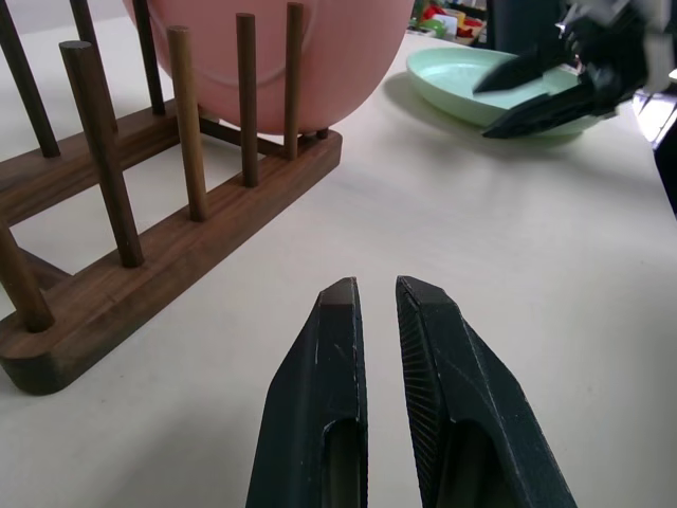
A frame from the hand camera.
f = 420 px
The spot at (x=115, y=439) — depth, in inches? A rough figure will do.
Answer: 5 inches
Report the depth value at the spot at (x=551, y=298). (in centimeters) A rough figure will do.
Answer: 20 centimeters
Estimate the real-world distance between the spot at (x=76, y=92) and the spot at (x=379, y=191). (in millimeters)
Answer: 176 millimeters
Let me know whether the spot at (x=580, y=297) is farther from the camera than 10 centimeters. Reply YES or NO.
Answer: YES
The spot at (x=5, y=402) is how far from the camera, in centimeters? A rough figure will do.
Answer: 13 centimeters
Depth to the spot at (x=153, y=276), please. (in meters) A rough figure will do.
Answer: 0.17 meters
